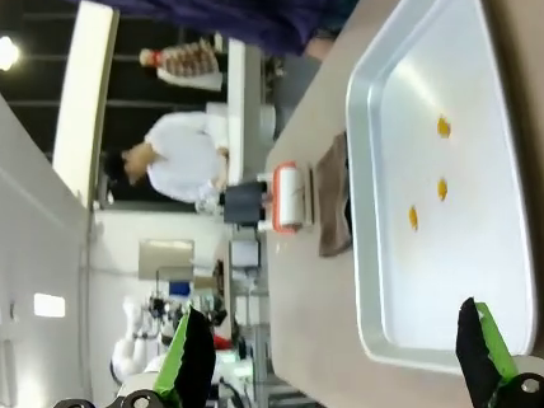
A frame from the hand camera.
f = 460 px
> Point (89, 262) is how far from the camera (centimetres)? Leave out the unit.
592.2
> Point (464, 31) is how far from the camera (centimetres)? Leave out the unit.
36.1
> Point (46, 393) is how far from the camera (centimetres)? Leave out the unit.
381.0
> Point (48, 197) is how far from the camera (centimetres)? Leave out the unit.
442.8
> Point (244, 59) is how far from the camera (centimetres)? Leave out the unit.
222.5
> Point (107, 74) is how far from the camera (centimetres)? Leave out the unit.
586.7
